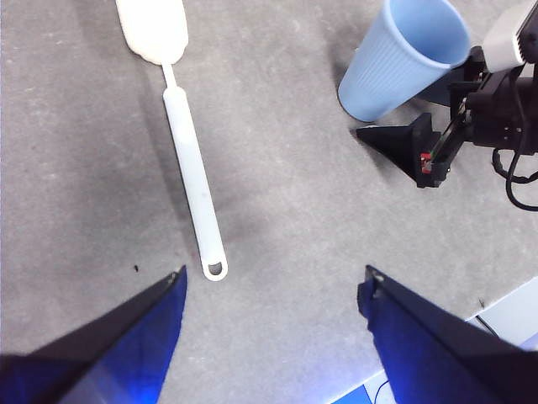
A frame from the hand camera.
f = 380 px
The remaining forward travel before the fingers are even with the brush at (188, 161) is 7.9 inches.
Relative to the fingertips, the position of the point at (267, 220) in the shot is higher.
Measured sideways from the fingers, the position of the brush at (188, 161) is 2.9 inches left.
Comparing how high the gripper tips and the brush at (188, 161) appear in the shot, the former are lower.
